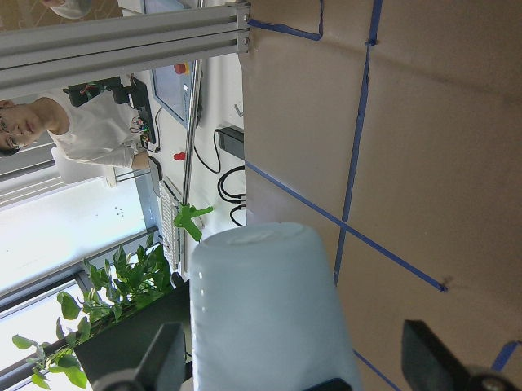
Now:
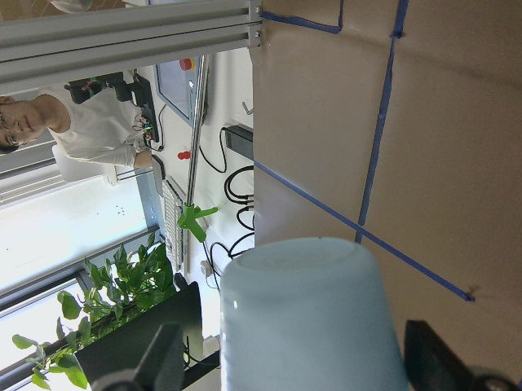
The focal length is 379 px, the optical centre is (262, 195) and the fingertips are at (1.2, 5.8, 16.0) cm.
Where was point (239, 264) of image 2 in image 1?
[205, 243]
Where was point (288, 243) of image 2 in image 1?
[251, 231]
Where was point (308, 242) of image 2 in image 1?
[268, 226]
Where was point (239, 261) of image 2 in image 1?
[206, 241]
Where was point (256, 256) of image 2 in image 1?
[221, 237]
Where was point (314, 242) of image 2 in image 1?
[273, 226]
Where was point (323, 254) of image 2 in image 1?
[276, 234]
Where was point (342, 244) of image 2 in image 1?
[295, 226]
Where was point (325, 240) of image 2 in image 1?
[284, 224]
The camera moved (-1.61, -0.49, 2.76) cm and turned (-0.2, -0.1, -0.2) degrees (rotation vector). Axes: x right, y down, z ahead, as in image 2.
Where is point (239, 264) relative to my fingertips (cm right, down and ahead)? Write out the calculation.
Match in image 1: (205, 243)
Lens distortion: small
Corrected for the turn = (205, 243) rotated by (0.2, 0.1, 0.2) degrees = (206, 241)
Parallax in x = 206 - 239 = -33 px
Pixels from centre = 206 - 262 = -56 px
Depth = (focal length · move right - pixels from centre · move ahead) / parallax = (379 · (-1.61) - (-56) · 2.76) / (-33) = (-610.19 - (-154.56)) / (-33) = -455.63 / (-33) = 13.8 cm
Right of the camera = (x - centre x) · depth / focal length = (239 - 262) · 13.8 / 379 = -0.8 cm
Down from the camera = (y - centre y) · depth / focal length = (264 - 195) · 13.8 / 379 = 2.5 cm
Offset = (right, down, depth) - fingertips = (-0.8, 2.5, 13.8) - (1.2, 5.8, 16.0) = (-2.0, -3.3, -2.2) cm
If I closed now, would that point be between the fingertips? no
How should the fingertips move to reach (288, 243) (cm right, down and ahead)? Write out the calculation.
Match in image 1: (251, 231)
Lens distortion: small
Corrected for the turn = (251, 231) rotated by (0.2, 0.1, 0.2) degrees = (252, 230)
Parallax in x = 252 - 288 = -36 px
Pixels from centre = 252 - 262 = -10 px
Depth = (focal length · move right - pixels from centre · move ahead) / parallax = (379 · (-1.61) - (-10) · 2.76) / (-36) = (-610.19 - (-27.6)) / (-36) = -582.59 / (-36) = 16.2 cm
Right of the camera = (x - centre x) · depth / focal length = (288 - 262) · 16.2 / 379 = 1.1 cm
Down from the camera = (y - centre y) · depth / focal length = (243 - 195) · 16.2 / 379 = 2.1 cm
Offset = (right, down, depth) - fingertips = (1.1, 2.1, 16.2) - (1.2, 5.8, 16.0) = (-0.1, -3.7, 0.2) cm
If I closed now, would that point be between the fingertips? no
